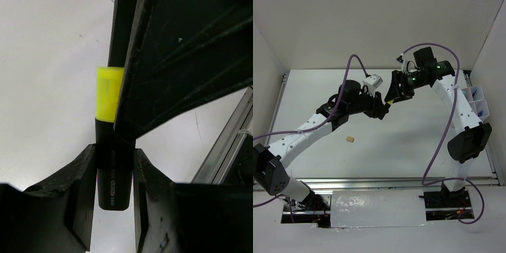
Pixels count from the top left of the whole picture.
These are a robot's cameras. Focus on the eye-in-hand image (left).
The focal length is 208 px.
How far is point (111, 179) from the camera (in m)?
0.146
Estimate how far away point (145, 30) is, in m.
0.075
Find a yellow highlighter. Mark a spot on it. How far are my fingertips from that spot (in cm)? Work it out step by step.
Where the fingertips would meet: at (115, 151), depth ≈ 14.9 cm
Yellow highlighter: at (109, 103), depth ≈ 12.9 cm
Forward = object depth - fingertip depth = 12.9 - 14.9 = -2.0 cm
Right of the fingertips ≈ -0.3 cm
Down from the fingertips ≈ -3.2 cm
Straight-line distance = √(forward² + right² + down²) = √((-2.0)² + (-0.3)² + (-3.2)²) = 3.8 cm
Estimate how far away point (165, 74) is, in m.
0.086
